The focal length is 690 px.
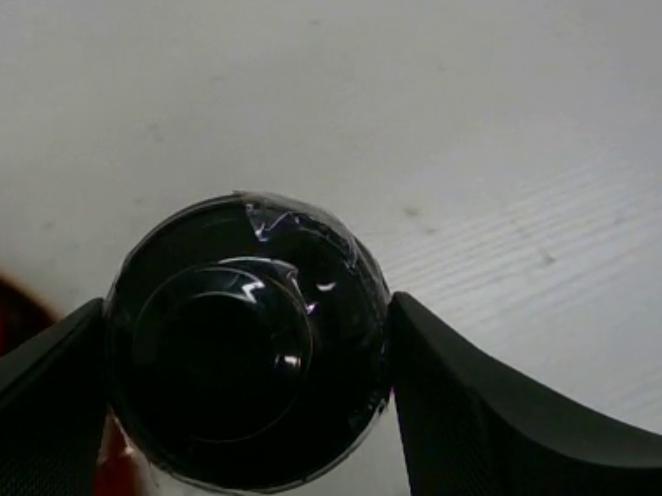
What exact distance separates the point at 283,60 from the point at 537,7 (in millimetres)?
135

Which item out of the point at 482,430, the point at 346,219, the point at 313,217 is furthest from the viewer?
the point at 346,219

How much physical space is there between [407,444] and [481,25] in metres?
0.28

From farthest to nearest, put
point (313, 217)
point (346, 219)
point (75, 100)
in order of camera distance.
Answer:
point (75, 100) → point (346, 219) → point (313, 217)

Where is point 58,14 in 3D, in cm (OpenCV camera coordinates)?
(-16.4, -14.1, 39.6)

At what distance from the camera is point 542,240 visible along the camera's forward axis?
331 millimetres

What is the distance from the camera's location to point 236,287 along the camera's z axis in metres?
0.12

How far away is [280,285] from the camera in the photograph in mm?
123

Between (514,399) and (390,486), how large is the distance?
23.5cm

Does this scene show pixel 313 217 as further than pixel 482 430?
Yes

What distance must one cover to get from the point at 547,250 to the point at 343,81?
0.13 metres

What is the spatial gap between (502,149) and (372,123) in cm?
6.5

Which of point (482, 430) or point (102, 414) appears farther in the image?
point (102, 414)

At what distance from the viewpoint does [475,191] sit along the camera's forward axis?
340mm

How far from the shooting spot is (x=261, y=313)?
4.67 inches

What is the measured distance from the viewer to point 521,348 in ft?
1.05

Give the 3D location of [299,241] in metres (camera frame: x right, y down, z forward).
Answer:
(-0.006, -0.001, 0.128)

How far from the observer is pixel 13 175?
1.220 feet

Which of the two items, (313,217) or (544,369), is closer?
(313,217)

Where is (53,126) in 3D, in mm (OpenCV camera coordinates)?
(-158, -69, 377)

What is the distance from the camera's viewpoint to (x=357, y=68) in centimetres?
36.4

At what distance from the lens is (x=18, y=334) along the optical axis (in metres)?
0.32

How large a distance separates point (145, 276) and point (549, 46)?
29.0 centimetres
